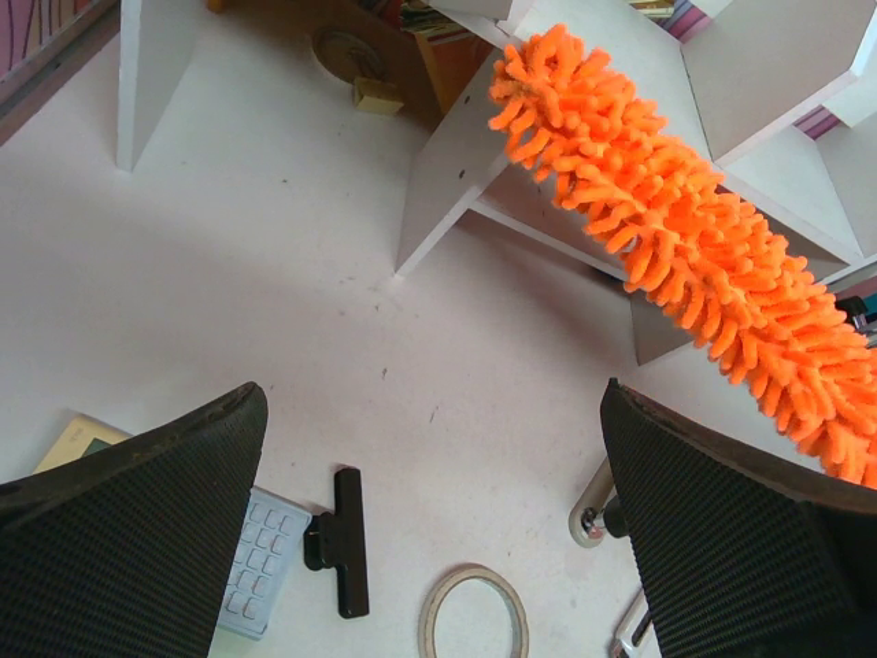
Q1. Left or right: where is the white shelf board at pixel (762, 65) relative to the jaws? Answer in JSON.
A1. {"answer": "right"}

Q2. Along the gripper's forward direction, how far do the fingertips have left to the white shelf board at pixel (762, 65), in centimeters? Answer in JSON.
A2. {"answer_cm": 29.2}

